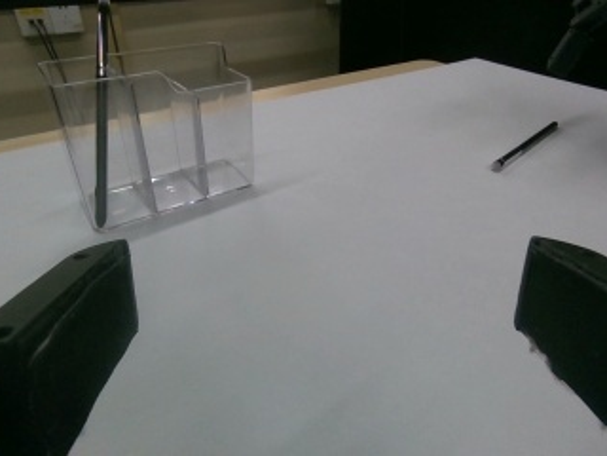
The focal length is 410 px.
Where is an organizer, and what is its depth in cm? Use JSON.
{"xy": [173, 95], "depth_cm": 26.3}
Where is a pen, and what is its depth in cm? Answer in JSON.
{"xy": [501, 164], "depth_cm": 36.5}
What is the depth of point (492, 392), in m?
0.190
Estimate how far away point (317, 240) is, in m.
0.283
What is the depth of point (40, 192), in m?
0.330
